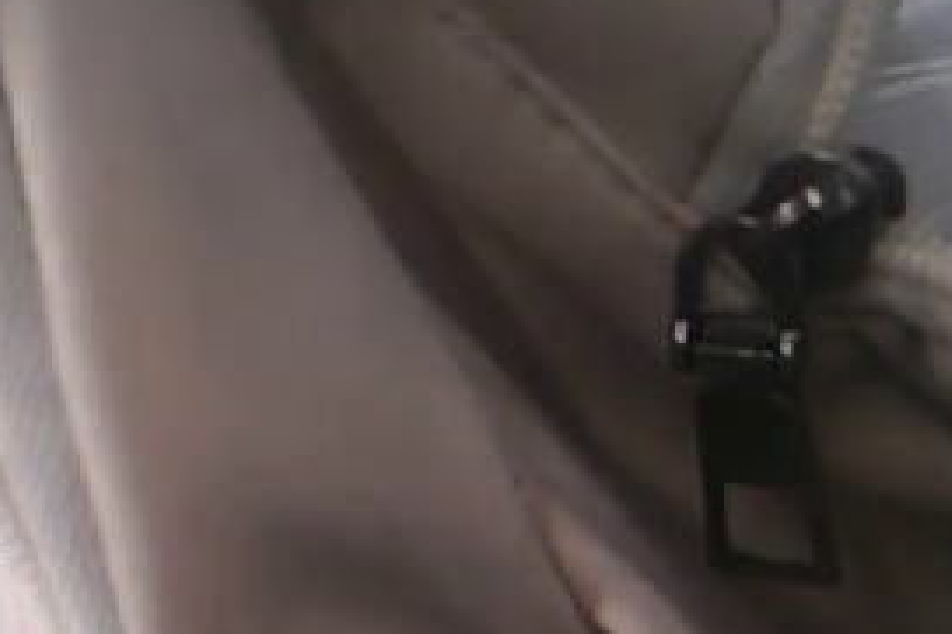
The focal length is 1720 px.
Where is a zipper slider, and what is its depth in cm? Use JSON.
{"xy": [820, 208], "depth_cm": 12.1}
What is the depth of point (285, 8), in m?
0.13
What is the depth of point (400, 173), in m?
0.13
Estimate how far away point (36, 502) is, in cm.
10.6
